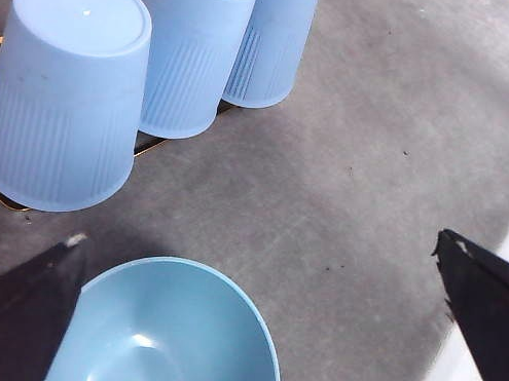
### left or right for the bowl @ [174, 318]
left

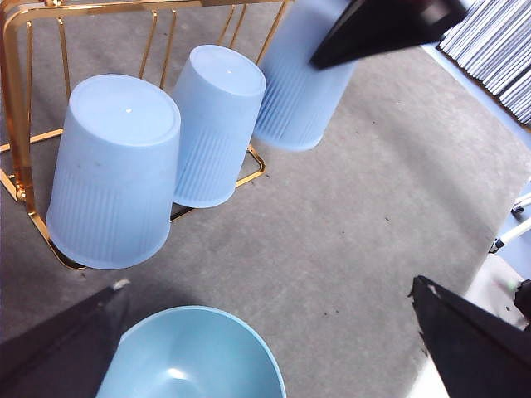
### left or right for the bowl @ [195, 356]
left

